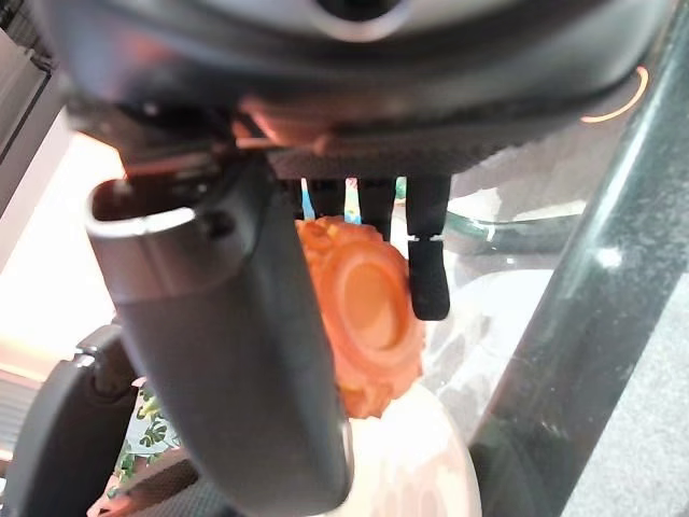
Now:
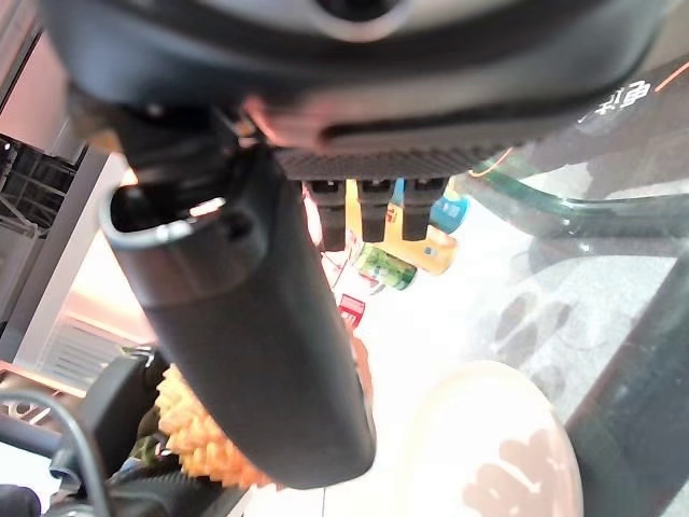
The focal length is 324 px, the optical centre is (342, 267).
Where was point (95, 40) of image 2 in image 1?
on the gripper
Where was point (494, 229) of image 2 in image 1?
hidden
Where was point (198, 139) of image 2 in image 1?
on the gripper
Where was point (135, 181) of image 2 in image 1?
on the gripper
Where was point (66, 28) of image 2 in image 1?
on the gripper
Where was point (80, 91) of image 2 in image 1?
on the gripper
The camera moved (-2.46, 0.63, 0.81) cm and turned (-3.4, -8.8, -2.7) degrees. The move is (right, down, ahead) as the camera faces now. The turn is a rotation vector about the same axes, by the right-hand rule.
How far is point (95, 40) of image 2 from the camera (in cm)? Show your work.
Same point in image 1: it moves with the camera, so can't triangulate
Depth by eye ~ 4.0 cm
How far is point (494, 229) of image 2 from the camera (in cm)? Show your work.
Same point in image 1: hidden, so can't triangulate
Depth by eye ~ 41.0 cm
